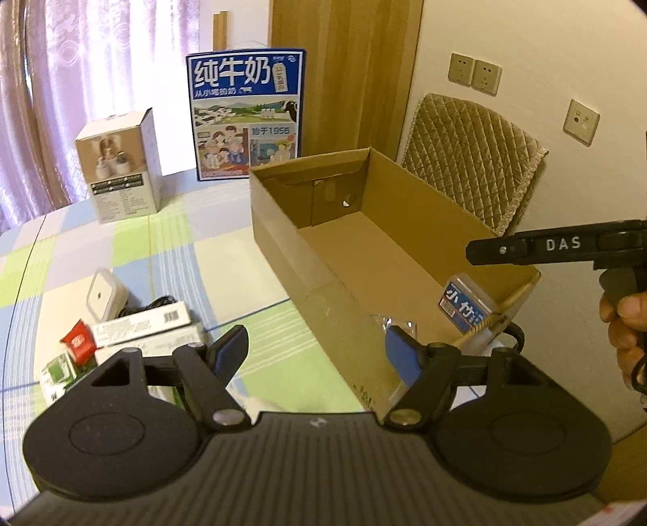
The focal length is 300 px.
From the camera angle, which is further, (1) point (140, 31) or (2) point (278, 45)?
(1) point (140, 31)

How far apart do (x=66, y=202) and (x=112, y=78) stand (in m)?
0.605

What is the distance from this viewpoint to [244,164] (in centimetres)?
59.4

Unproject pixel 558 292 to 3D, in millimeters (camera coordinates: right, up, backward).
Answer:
(661, -95, -637)

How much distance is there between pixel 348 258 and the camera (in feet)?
1.491

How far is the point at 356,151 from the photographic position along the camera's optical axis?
454mm

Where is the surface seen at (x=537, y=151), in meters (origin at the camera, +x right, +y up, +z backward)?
(0.512, 0.248, -0.538)

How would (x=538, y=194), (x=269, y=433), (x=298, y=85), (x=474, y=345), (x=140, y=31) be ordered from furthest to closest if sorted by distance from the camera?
(x=140, y=31) → (x=538, y=194) → (x=298, y=85) → (x=474, y=345) → (x=269, y=433)

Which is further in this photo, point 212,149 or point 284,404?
point 212,149

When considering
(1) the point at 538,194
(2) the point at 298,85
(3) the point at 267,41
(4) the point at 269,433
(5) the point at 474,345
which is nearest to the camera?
(4) the point at 269,433

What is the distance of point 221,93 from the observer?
483 mm

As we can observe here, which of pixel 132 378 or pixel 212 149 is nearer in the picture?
pixel 132 378

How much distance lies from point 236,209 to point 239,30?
574 millimetres

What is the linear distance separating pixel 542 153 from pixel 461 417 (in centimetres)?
73.8

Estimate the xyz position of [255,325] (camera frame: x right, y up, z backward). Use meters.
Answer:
(-0.076, -0.082, -0.357)

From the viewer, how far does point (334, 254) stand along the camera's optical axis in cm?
46.0

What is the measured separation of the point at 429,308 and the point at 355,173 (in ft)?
0.799

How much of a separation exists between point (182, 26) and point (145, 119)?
97.9cm

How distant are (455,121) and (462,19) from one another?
1.063 feet

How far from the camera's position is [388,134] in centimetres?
92.3

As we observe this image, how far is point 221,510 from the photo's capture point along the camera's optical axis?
0.034 metres

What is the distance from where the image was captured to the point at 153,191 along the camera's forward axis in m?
0.486

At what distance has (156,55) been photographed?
0.950 meters
